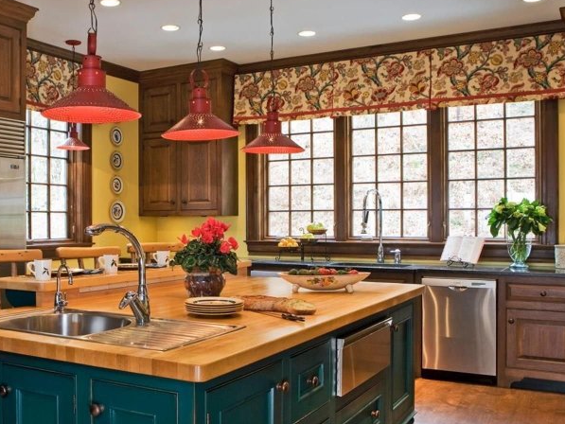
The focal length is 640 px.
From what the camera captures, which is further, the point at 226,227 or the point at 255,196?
the point at 255,196

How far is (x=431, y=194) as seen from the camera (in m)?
5.61

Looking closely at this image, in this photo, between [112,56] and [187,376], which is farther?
[112,56]

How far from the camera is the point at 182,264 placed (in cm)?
291

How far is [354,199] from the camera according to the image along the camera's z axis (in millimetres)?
5997

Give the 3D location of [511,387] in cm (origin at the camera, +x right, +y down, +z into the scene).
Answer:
(167, 128, 479)

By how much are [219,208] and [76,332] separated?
3.68 meters

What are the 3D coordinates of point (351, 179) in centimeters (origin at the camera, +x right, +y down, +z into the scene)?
(64, -30, 599)

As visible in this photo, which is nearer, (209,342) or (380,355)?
(209,342)

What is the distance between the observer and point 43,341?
6.62ft

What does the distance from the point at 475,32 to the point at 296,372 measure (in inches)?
154

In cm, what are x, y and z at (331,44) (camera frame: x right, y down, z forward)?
(43, -146, 566)

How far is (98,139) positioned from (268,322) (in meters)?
4.19

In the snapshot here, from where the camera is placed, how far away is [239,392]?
1985mm

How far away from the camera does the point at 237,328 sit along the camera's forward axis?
89.5 inches

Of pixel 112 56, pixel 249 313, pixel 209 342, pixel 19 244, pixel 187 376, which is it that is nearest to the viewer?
pixel 187 376

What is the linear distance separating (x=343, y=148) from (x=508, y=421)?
2.84m

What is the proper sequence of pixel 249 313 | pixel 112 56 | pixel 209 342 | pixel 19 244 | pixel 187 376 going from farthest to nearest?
pixel 112 56 → pixel 19 244 → pixel 249 313 → pixel 209 342 → pixel 187 376

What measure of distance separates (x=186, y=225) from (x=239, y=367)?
495cm

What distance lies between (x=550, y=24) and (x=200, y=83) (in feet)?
9.73

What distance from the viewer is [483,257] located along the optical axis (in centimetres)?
533

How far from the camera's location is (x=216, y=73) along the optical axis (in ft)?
20.2

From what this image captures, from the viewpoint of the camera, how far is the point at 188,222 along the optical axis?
22.2 ft
